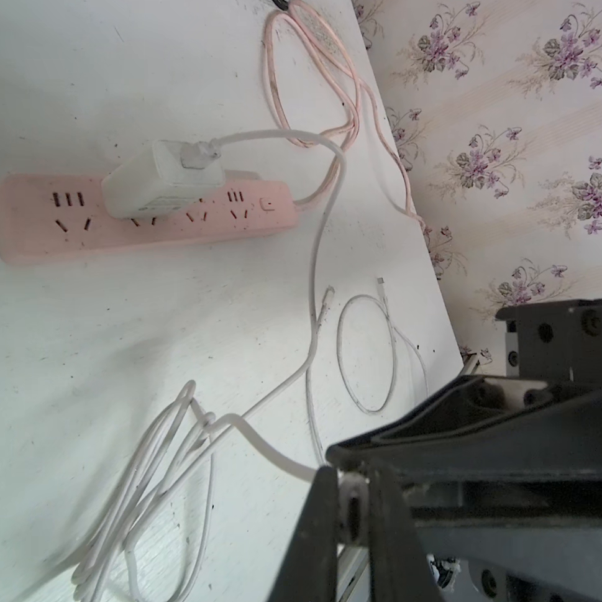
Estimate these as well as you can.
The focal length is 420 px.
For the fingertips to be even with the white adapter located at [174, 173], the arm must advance 0.163 metres.
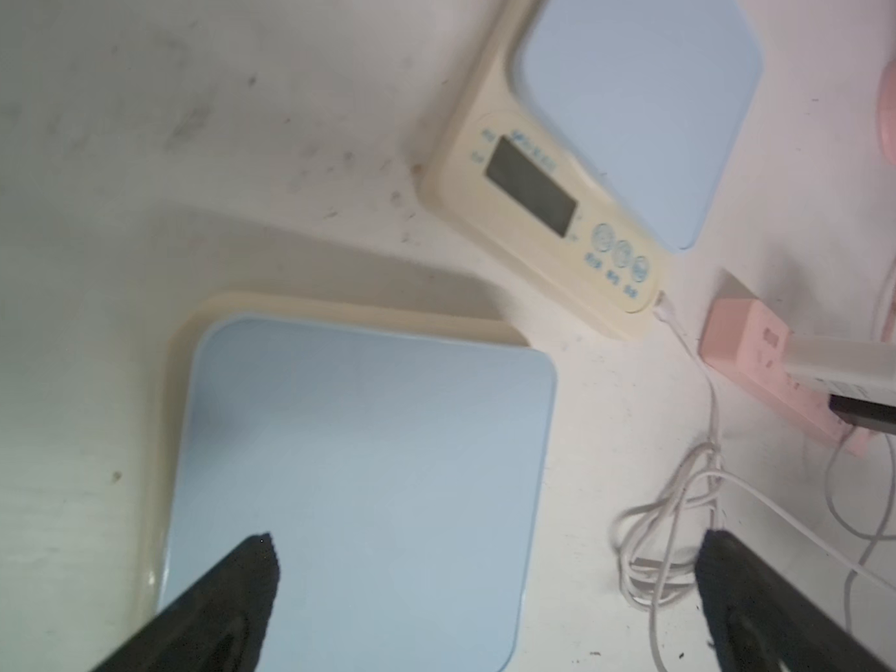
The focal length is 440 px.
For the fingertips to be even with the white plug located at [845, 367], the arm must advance 0.153 metres.
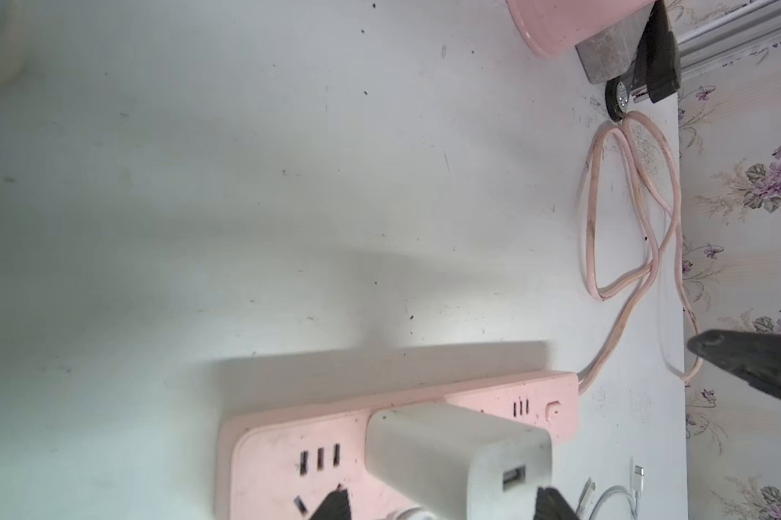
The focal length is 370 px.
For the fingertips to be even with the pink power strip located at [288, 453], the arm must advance 0.032 metres.
